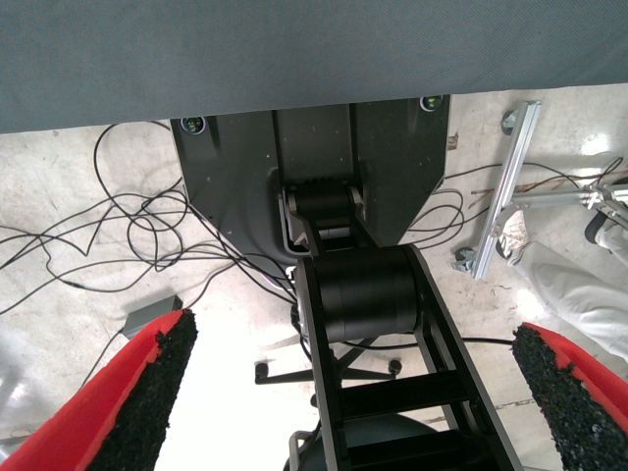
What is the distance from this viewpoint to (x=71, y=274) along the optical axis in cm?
125.4

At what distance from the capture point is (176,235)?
1228mm

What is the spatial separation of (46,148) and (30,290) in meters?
0.535

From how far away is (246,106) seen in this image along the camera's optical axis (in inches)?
8.38

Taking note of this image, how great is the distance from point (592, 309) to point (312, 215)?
3.002ft

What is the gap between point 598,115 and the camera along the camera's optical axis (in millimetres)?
1231

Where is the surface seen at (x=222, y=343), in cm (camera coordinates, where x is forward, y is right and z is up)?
(154.0, -39.8, -42.3)

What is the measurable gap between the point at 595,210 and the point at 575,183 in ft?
0.557

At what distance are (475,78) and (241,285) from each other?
124.6 centimetres

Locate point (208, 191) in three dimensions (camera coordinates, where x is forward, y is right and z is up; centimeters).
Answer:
(88.1, -25.9, 10.9)

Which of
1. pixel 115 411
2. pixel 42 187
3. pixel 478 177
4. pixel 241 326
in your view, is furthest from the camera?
pixel 241 326

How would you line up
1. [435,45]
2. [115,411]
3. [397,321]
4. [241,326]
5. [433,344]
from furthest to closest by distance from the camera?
[241,326], [397,321], [433,344], [435,45], [115,411]

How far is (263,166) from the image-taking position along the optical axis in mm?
867

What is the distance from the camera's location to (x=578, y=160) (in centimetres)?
131.6

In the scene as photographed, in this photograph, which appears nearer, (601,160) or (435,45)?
(435,45)

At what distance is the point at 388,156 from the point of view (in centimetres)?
89.6

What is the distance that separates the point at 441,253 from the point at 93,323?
1.321 meters

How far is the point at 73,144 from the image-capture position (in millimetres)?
1034

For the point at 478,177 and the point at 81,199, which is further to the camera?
the point at 478,177

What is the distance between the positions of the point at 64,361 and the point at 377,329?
148.7 centimetres

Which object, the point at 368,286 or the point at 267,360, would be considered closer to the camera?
the point at 368,286

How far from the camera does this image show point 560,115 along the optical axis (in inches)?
47.58

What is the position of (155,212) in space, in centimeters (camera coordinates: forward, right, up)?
(117.3, -51.0, 8.3)
